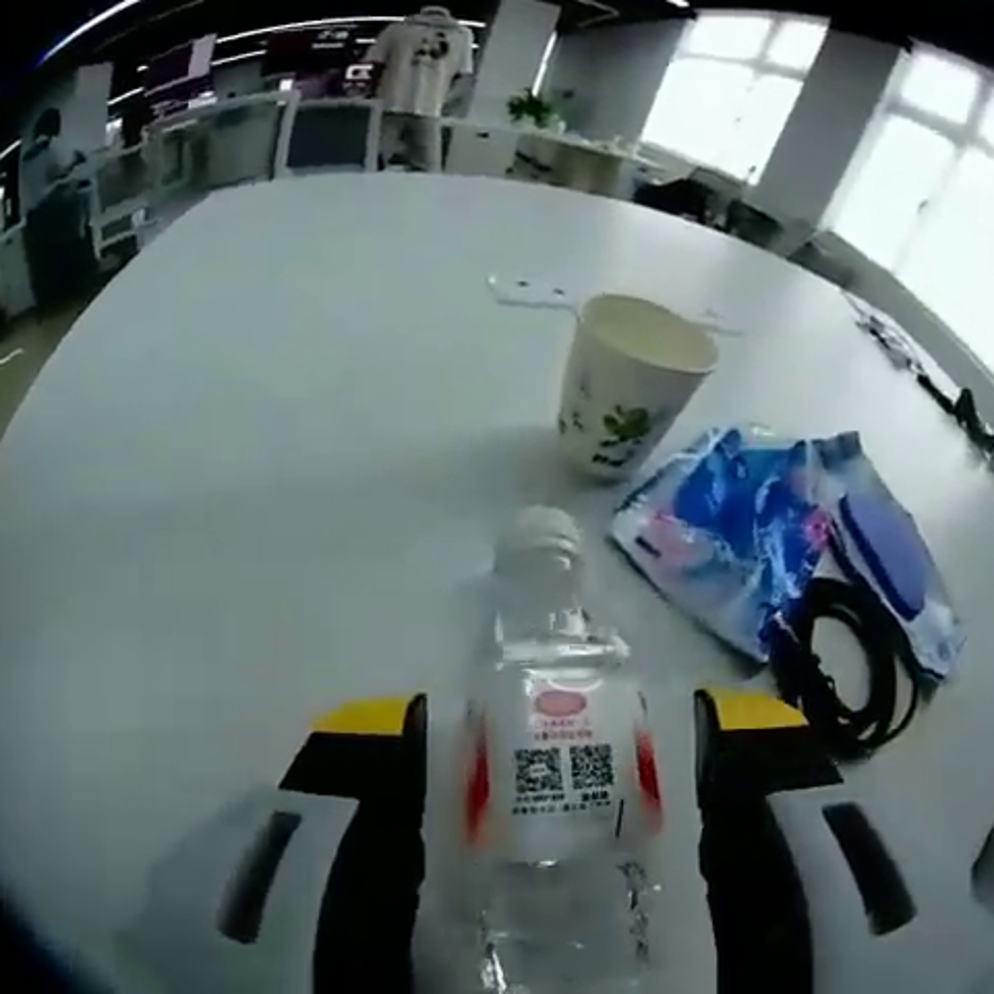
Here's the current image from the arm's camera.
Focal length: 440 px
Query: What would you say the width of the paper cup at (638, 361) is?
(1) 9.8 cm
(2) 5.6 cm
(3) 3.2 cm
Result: 2
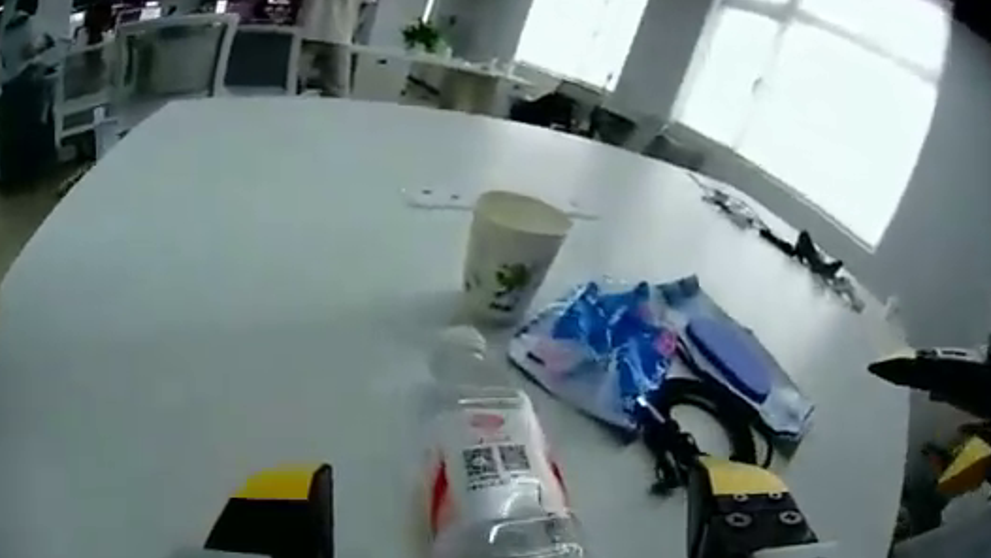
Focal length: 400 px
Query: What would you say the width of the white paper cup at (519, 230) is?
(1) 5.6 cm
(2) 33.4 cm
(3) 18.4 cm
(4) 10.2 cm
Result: 1
